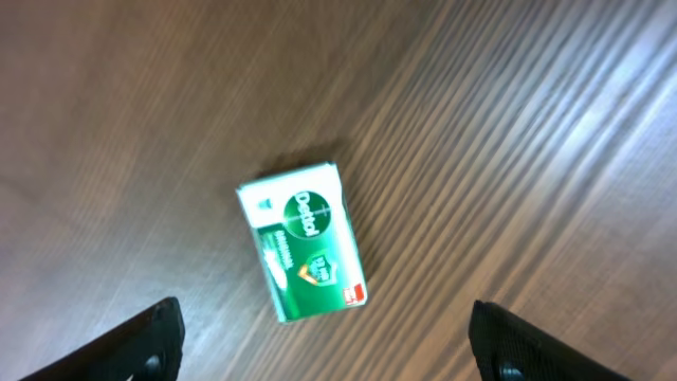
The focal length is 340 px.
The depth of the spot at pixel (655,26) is 20.3 centimetres.
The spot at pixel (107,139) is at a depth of 22.0 centimetres.
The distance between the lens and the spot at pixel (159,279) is 23.5 centimetres.
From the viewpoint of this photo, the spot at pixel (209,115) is 21.7 centimetres away.
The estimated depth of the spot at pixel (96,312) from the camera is 24.0 centimetres.
